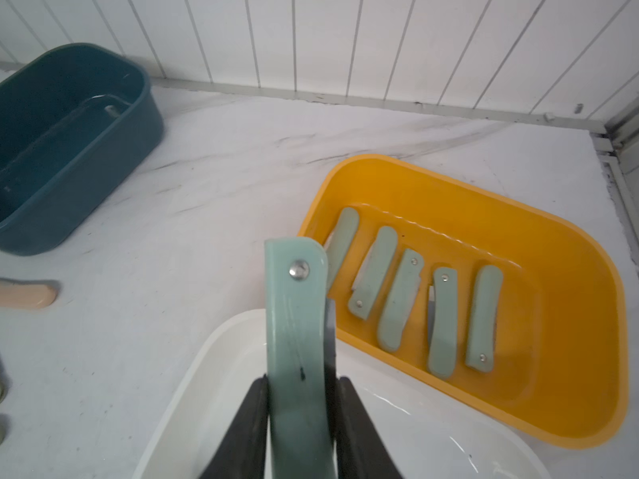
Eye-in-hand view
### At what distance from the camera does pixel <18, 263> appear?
approx. 26.3 centimeters

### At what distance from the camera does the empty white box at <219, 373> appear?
approx. 21.3 centimeters

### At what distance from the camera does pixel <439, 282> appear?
approx. 26.8 centimeters

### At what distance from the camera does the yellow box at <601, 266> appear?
approx. 22.1 centimeters

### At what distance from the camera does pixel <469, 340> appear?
approx. 24.7 centimeters

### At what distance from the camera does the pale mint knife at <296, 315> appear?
approx. 9.1 centimeters

